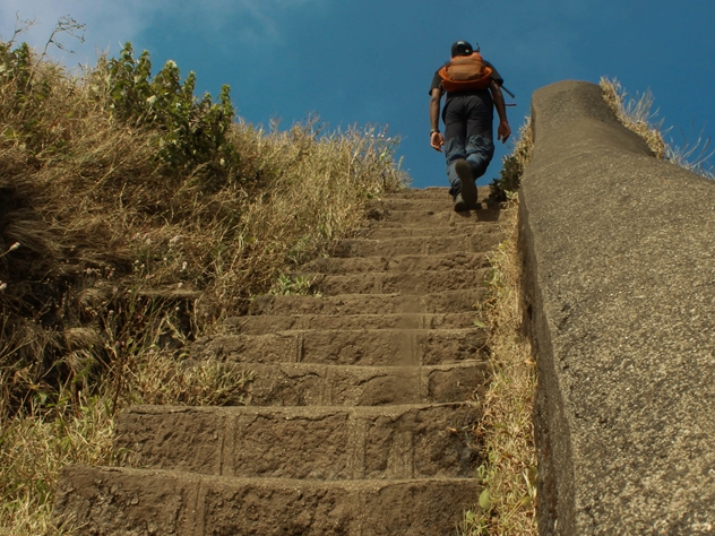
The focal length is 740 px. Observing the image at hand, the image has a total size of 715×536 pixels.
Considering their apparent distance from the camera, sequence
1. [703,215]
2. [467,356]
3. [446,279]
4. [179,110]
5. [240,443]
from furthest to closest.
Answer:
[179,110] > [446,279] > [467,356] > [240,443] > [703,215]

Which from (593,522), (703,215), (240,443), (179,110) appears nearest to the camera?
(593,522)

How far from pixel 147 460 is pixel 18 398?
1.12 m

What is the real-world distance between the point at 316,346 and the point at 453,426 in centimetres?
129

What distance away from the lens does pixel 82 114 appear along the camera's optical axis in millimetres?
6461

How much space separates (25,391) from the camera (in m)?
4.06

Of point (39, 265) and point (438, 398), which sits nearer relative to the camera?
point (438, 398)

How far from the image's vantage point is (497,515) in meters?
2.66

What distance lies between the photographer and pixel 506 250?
4707mm

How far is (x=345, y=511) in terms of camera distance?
275 centimetres

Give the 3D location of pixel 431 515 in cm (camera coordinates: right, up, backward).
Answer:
(28, -91, -272)

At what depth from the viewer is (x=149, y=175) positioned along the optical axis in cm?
620

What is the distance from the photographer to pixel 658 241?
2319mm

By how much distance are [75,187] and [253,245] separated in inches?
51.7

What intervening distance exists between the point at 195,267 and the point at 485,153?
2.83 m

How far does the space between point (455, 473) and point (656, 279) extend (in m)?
1.38

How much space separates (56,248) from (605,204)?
326 centimetres

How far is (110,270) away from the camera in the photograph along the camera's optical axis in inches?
186

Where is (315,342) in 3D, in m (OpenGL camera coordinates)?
(-0.23, -0.42, -4.24)

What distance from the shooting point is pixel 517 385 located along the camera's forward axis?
9.82 ft

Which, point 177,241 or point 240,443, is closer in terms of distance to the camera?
point 240,443

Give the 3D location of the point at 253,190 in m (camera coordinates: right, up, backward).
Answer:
(-0.96, 0.73, -7.07)

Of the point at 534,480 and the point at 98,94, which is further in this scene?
the point at 98,94
